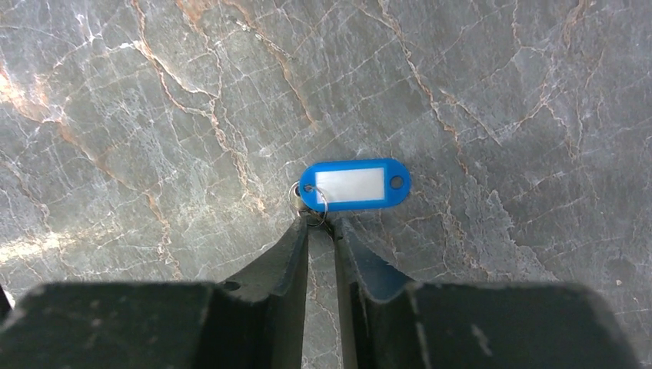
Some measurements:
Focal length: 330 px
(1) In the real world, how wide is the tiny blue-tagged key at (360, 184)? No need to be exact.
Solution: The width across the tiny blue-tagged key at (360, 184) works out to 2 cm.
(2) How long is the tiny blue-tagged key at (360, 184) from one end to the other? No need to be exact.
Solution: Measured along its longest side, the tiny blue-tagged key at (360, 184) is about 5 cm.
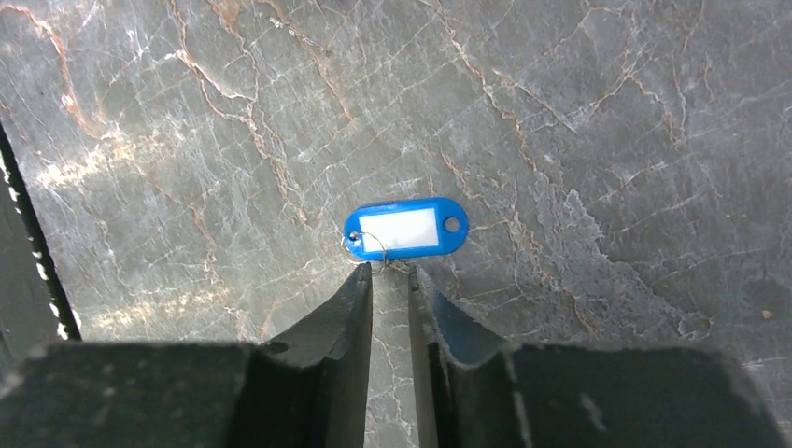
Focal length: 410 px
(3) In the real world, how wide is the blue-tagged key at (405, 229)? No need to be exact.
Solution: The width across the blue-tagged key at (405, 229) works out to 2 cm.
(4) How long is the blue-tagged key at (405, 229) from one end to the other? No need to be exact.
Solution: Measured along its longest side, the blue-tagged key at (405, 229) is about 5 cm.
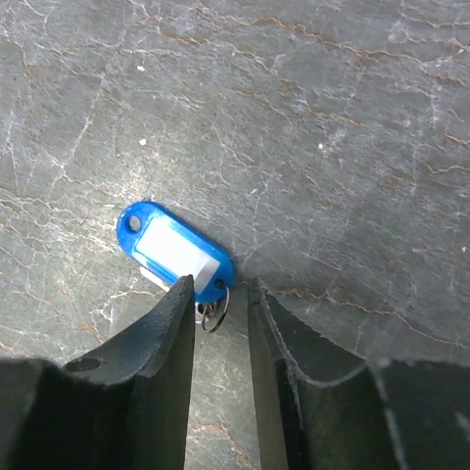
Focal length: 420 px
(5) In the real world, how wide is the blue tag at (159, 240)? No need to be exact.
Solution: The width across the blue tag at (159, 240) works out to 2 cm.
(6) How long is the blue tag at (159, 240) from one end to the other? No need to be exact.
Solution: Measured along its longest side, the blue tag at (159, 240) is about 5 cm.
